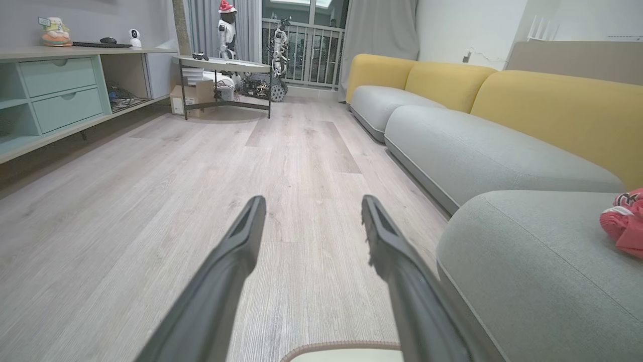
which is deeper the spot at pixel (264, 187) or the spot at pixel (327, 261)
The spot at pixel (264, 187)
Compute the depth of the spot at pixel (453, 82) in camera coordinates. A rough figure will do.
Approximately 2029mm
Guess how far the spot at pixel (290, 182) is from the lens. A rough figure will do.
Approximately 1254mm
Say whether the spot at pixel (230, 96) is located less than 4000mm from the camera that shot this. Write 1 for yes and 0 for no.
1
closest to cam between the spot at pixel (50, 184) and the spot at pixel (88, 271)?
The spot at pixel (88, 271)
